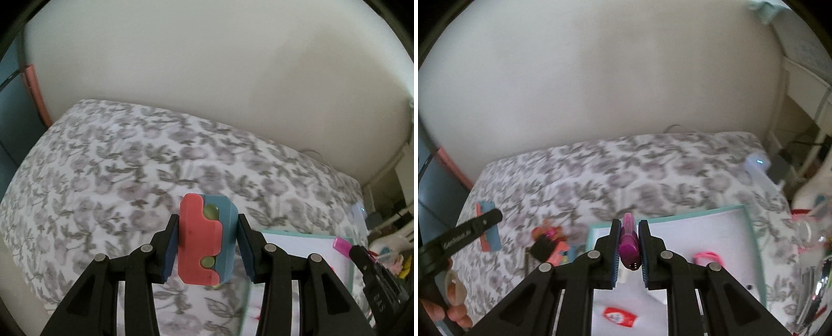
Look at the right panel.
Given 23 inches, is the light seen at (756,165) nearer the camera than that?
yes

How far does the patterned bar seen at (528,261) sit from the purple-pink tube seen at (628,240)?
12.2 inches

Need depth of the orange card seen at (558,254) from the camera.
10.3 inches

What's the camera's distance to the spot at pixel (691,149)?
14.8 inches

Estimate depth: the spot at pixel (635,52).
11.6 inches

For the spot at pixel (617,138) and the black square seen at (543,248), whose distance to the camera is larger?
the spot at pixel (617,138)

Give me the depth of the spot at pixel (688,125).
16.9 inches

